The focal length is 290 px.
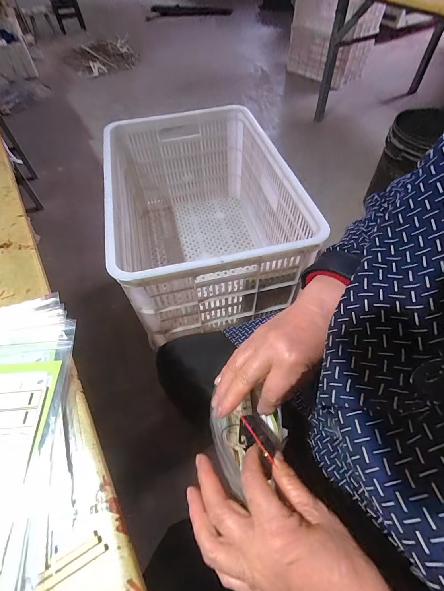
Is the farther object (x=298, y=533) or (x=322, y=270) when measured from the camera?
(x=322, y=270)

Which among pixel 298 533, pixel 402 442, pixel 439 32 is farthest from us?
pixel 439 32

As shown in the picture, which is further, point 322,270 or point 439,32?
point 439,32

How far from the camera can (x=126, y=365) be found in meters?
1.024

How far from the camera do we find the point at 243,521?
221 mm

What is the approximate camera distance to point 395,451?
0.557 feet

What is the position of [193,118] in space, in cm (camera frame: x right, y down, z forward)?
(-8.2, -50.7, 81.5)

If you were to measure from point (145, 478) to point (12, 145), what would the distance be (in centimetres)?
169.7

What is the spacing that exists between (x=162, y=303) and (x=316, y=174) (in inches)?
65.33

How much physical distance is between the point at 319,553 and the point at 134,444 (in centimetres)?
79.0

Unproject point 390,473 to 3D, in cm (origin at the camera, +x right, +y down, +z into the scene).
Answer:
(9.7, 10.2, 16.5)

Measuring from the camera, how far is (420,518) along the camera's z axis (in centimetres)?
14.8

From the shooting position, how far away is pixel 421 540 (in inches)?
5.75

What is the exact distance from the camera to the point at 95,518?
0.229 metres

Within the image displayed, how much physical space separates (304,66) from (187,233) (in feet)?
7.261

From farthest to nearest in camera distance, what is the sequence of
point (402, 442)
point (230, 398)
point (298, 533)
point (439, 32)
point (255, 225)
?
point (439, 32)
point (255, 225)
point (230, 398)
point (298, 533)
point (402, 442)

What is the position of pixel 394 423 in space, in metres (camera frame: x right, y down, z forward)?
(0.108, 0.080, 0.179)

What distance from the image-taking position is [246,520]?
0.222 meters

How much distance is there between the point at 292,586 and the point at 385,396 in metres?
0.140

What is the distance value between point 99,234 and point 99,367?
1.044 metres

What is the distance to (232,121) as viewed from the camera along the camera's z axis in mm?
864

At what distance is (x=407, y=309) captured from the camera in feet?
0.660

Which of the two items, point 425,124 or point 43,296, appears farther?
point 425,124
